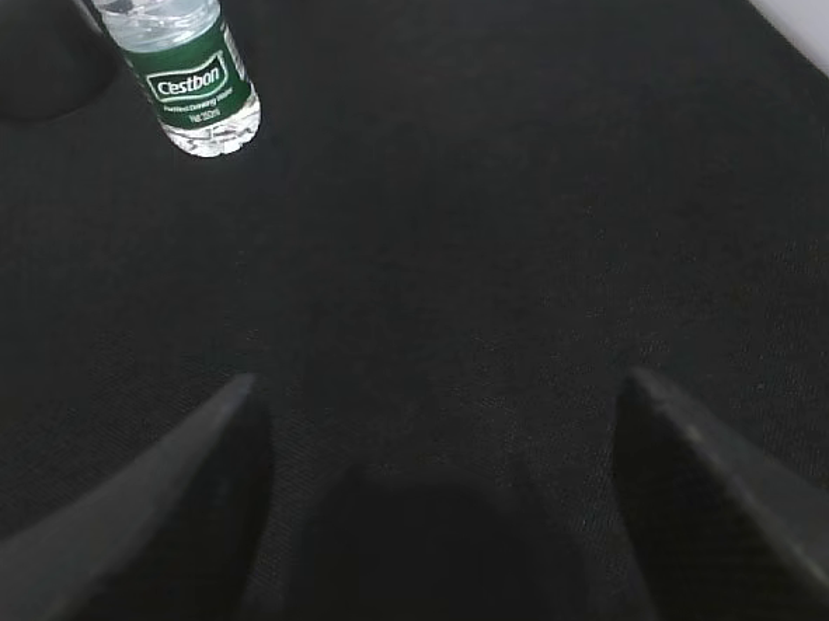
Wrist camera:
Which way is the bottle at pixel (x=163, y=18) from the hand, and how far along each of the hand's axes?
5.2 inches left, 2.0 inches up and 10.5 inches forward, relative to the hand.

